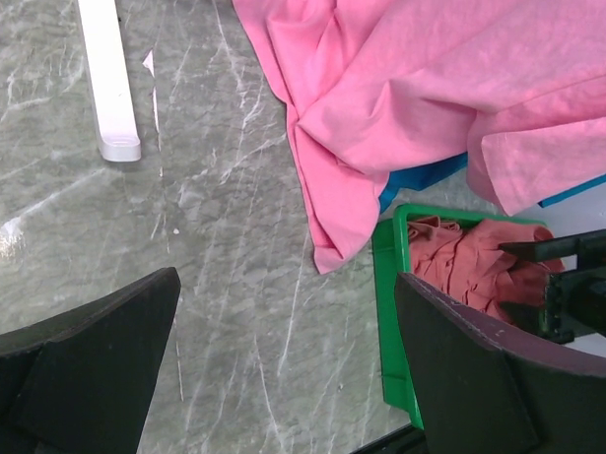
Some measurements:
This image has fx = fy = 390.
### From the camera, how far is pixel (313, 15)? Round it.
Around 47 centimeters.

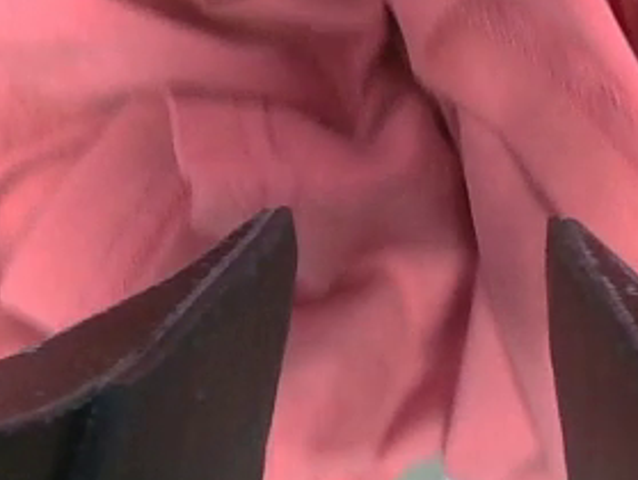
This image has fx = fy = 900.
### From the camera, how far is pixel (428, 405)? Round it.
Around 22 centimeters.

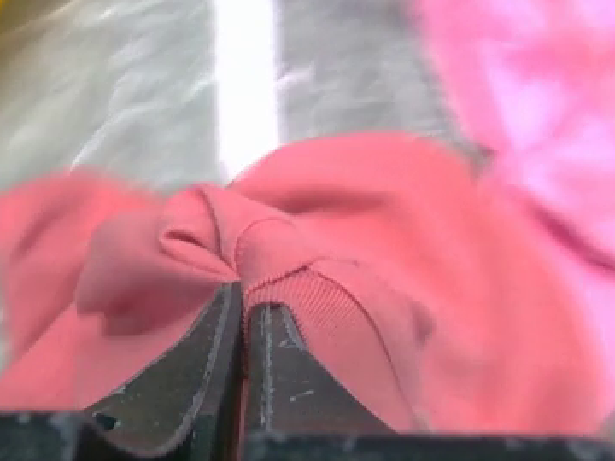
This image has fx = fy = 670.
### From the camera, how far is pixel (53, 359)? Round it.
Around 25 centimeters.

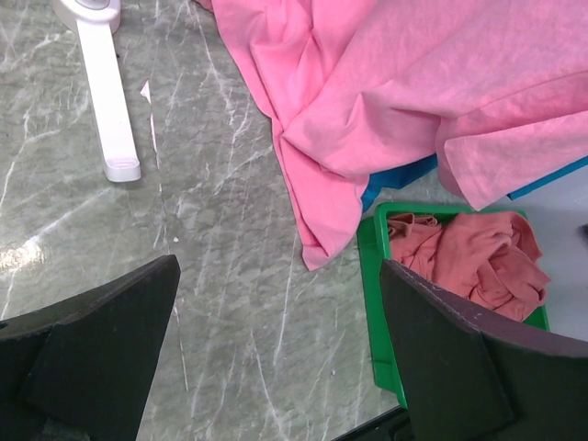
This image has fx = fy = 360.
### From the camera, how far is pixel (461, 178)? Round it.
Around 33 centimeters.

